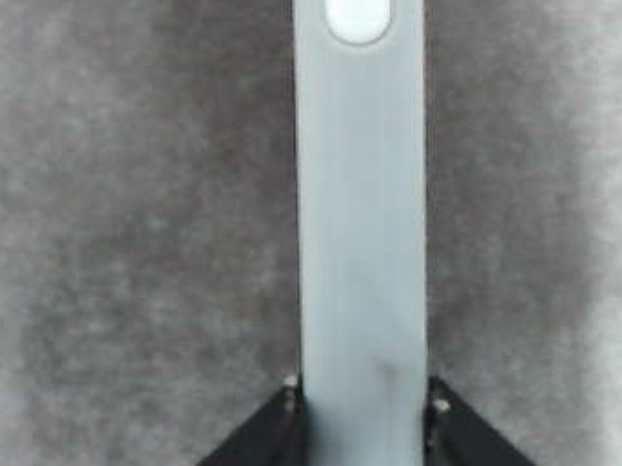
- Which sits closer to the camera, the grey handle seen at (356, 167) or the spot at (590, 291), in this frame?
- The grey handle seen at (356, 167)
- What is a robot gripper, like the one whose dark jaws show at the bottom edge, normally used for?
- Grasping and holding objects
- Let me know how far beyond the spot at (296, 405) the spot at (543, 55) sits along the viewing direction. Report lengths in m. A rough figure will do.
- 0.02m
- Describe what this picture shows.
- A long, flat, pale grey piece with a rounded white spot near its top end runs down over a mottled grey surface to a pair of dark gripper jaws at the bottom.
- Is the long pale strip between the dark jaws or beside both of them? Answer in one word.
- Between
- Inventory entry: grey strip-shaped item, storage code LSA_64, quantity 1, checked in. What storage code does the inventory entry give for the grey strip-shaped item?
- The storage code is LSA_64.
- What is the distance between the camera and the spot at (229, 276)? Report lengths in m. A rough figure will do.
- 0.14m
